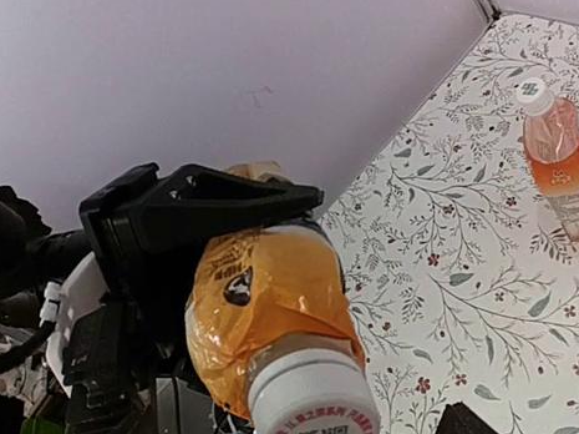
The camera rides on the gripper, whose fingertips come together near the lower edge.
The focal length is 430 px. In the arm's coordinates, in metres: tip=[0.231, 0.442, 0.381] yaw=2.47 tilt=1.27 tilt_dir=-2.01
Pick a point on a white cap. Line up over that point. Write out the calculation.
White cap: at (310, 399)
Where the gripper would land: (297, 430)
Offset right in the image ≈ 0.013 m
Offset up in the image ≈ 0.003 m
Image right, in the arm's axes = (cos(yaw), sin(yaw)) = (cos(2.47), sin(2.47)) = (-0.783, 0.622)
Image up, in the arm's axes = (-sin(yaw), cos(yaw)) = (-0.622, -0.783)
Move = offset right × image right + offset up × image up = 0.013 × (-0.783, 0.622) + 0.003 × (-0.622, -0.783) = (-0.012, 0.006) m
Goal = tip + move = (0.231, 0.442) + (-0.012, 0.006) = (0.219, 0.448) m
Length of the move = √((-0.012)² + 0.006²) = 0.013 m
Already lined up (within 0.02 m)? 0.013 < 0.02, so yes
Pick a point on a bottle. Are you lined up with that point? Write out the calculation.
Bottle: at (568, 175)
Where the gripper would land: (297, 430)
Offset right in the image ≈ 0.125 m
Offset up in the image ≈ 0.212 m
Image right, in the arm's axes = (cos(yaw), sin(yaw)) = (cos(2.47), sin(2.47)) = (-0.783, 0.622)
Image up, in the arm's axes = (-sin(yaw), cos(yaw)) = (-0.622, -0.783)
Move = offset right × image right + offset up × image up = 0.125 × (-0.783, 0.622) + 0.212 × (-0.622, -0.783) = (-0.230, -0.088) m
Goal = tip + move = (0.231, 0.442) + (-0.230, -0.088) = (0.001, 0.354) m
Length of the move = √((-0.230)² + (-0.088)²) = 0.246 m
Lined up (within 0.02 m)? 0.246 ≥ 0.02, so no
